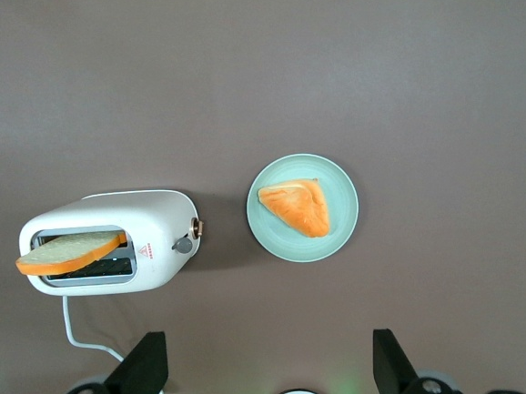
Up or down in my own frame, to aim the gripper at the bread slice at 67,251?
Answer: Down
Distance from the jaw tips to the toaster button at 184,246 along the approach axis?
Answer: 358 mm
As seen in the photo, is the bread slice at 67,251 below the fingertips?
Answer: Nope
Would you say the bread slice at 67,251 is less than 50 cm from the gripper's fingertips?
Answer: Yep
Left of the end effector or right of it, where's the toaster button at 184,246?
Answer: Left
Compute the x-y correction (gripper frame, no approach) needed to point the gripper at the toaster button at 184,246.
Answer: 156 mm to the left, 52 mm down
